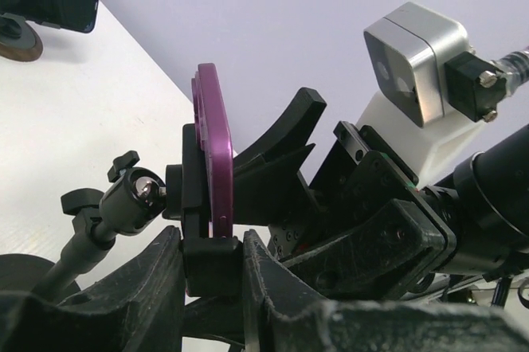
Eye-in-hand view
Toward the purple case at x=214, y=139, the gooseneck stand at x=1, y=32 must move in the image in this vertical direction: down.
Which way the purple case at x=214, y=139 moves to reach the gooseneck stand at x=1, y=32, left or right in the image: left.
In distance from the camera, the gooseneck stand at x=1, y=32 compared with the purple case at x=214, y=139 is farther.
